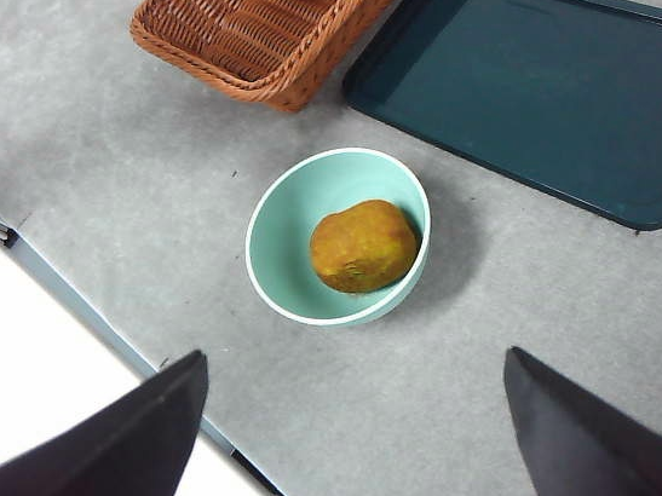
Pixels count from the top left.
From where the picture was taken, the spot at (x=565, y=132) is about 0.36 m away.
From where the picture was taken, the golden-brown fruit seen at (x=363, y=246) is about 0.34 m away.
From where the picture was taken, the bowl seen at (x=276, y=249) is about 0.37 m away.
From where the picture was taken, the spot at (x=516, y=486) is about 0.30 m away.
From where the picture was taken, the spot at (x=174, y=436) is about 0.11 m away.
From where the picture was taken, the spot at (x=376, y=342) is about 0.36 m away.
